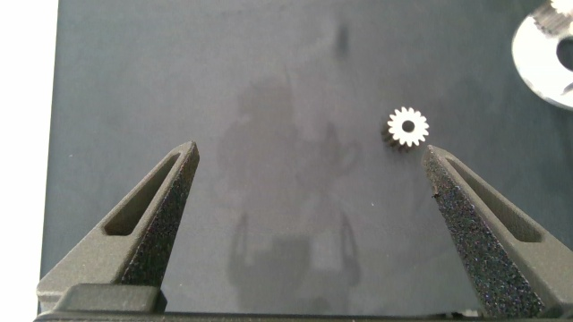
Planning a pinch grasp: is the gear at (405, 133) narrower than the 9 centimetres finger gap? Write 1 for yes and 0 for no. -> 1
